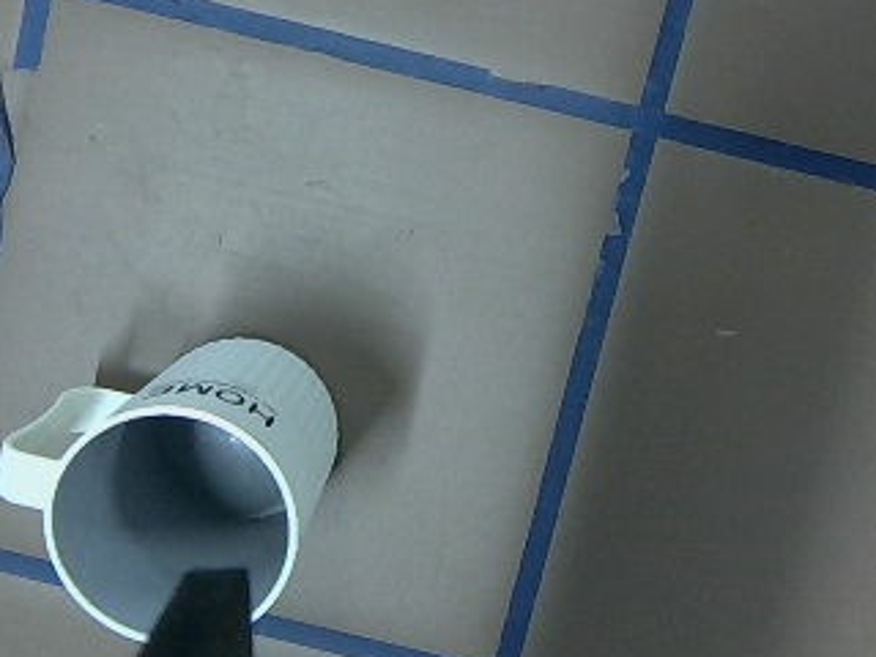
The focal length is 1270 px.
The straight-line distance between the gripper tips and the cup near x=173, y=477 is 0.392 meters.
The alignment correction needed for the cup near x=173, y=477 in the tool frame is 0.158 meters to the left and 0.115 meters down.
